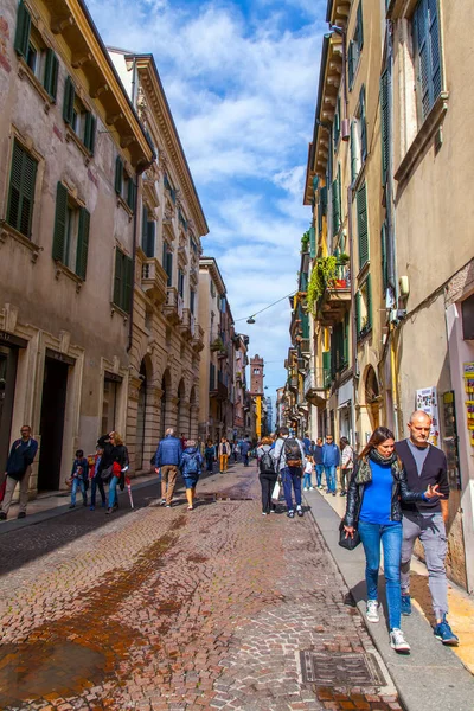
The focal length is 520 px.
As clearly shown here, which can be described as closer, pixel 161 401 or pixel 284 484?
pixel 284 484

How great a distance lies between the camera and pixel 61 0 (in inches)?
522

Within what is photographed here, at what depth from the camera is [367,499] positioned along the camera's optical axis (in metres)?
4.24

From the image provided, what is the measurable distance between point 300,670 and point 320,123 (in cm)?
2010

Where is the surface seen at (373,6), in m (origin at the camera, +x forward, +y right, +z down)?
(11.55, 3.02, -7.70)

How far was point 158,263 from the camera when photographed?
21.8 meters

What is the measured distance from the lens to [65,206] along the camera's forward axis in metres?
14.0

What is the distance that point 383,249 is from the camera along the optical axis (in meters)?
9.88

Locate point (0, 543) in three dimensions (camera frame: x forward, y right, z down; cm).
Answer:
(758, -342, 272)

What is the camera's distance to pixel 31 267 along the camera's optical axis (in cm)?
1208

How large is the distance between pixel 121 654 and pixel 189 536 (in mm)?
4566

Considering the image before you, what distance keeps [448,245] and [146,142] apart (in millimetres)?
16885

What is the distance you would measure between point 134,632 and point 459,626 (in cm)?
268

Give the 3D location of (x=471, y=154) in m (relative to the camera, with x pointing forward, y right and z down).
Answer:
(5.46, 2.44, -2.10)

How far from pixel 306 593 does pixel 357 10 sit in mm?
14780

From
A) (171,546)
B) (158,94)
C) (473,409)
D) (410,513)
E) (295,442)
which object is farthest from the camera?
(158,94)

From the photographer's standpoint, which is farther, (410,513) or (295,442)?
(295,442)

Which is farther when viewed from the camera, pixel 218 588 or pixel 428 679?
pixel 218 588

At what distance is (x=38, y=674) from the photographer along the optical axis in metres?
3.47

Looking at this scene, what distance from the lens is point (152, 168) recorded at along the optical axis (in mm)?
23172

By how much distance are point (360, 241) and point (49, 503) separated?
972 centimetres

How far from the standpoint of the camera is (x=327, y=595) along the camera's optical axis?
17.5 ft

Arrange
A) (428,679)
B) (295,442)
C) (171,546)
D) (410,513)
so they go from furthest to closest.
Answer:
(295,442) → (171,546) → (410,513) → (428,679)
